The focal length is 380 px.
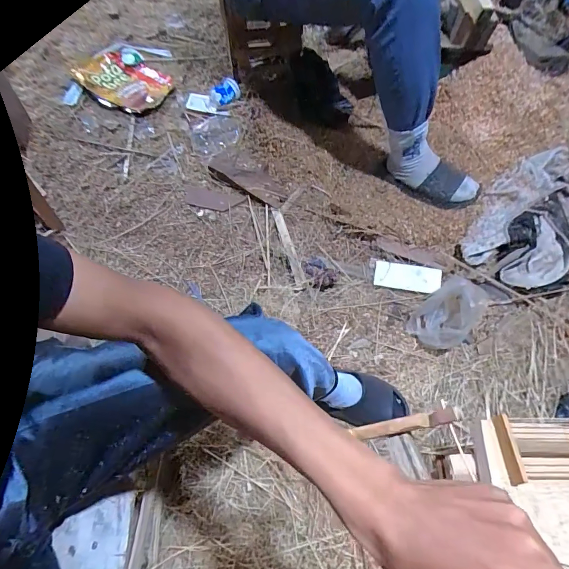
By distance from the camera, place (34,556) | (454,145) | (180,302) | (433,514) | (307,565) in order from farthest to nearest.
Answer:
(454,145), (307,565), (34,556), (180,302), (433,514)

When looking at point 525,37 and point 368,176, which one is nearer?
point 368,176

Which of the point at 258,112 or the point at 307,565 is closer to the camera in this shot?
the point at 307,565

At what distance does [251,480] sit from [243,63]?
118.2 centimetres

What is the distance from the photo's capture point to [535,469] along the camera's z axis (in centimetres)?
59.2

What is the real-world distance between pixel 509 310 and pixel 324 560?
26.13 inches

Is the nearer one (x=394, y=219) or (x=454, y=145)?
(x=394, y=219)

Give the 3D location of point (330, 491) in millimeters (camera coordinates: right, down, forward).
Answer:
(30, 133, 244)

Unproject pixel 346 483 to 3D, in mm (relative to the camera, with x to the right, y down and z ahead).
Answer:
(40, 127, 244)

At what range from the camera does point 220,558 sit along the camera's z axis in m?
0.65

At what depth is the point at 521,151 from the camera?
42.30 inches

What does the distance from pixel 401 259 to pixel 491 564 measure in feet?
2.67

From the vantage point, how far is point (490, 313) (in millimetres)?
884

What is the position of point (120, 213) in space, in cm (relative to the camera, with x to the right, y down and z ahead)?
(-41.0, -17.7, 94.9)

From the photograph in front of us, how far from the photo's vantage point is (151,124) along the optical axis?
1.06 metres

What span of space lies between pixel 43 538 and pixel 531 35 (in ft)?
6.54

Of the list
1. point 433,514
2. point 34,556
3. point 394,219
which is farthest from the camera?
point 394,219

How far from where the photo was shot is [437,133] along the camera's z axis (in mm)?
1118

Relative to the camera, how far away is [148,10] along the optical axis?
4.071 feet

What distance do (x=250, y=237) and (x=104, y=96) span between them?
588 millimetres

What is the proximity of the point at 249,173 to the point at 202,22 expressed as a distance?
0.58 m

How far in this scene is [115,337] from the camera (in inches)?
11.98

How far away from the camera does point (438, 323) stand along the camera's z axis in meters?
0.84
